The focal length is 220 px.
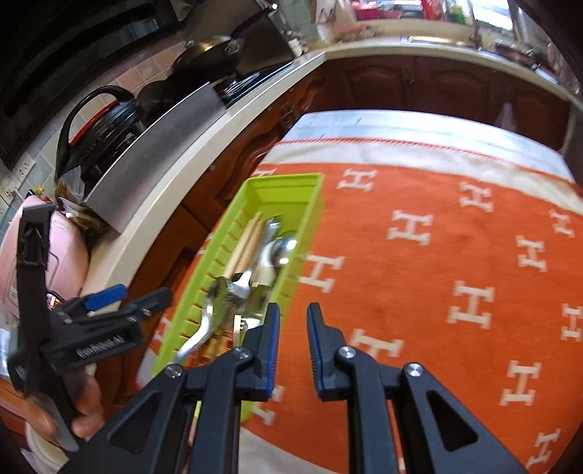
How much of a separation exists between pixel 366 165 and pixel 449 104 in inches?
28.18

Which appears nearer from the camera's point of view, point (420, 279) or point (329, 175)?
point (420, 279)

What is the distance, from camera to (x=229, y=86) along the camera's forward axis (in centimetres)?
57.3

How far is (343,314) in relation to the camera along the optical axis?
0.686ft

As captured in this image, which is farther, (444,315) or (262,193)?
(262,193)

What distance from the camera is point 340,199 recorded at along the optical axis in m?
0.288

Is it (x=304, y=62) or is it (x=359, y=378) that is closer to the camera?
(x=359, y=378)

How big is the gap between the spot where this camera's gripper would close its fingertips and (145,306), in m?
0.115

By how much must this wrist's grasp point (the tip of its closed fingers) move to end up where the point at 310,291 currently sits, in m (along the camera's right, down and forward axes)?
(0.018, 0.007, 0.105)

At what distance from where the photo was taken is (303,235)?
0.229 m

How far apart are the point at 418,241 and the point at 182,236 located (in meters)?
0.371

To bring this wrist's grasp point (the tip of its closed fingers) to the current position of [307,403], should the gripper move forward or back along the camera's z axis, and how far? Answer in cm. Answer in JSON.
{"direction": "forward", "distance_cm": 4.3}

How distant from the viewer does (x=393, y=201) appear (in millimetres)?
256

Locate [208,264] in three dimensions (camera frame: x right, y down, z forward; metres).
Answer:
(-0.102, 0.017, 0.260)

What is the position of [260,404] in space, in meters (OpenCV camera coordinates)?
(-0.032, 0.154, 0.184)

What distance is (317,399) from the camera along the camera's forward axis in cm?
17.2

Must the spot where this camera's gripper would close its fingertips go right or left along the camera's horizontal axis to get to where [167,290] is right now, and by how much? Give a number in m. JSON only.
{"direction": "left", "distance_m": 0.110}

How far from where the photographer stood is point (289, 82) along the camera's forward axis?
0.488m

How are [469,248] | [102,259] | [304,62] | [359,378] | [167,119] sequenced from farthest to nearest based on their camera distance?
[304,62]
[167,119]
[102,259]
[469,248]
[359,378]

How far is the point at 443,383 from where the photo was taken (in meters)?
0.137

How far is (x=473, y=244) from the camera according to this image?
18.8 cm

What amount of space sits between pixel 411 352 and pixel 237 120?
18.62 inches

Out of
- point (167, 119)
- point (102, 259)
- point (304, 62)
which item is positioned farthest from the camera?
point (304, 62)

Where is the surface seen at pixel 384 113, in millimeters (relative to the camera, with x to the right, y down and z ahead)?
(200, -298, 385)

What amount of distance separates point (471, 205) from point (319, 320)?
10.10 inches

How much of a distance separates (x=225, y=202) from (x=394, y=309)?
0.381 m

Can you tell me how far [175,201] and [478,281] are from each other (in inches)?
16.73
